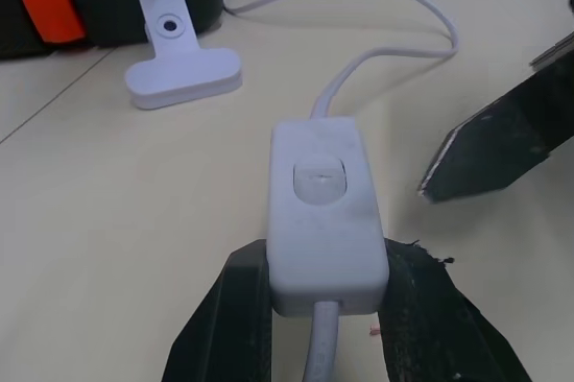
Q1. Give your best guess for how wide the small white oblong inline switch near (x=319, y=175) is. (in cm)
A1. 1.2 centimeters

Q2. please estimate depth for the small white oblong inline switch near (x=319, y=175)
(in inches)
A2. 3.7 inches

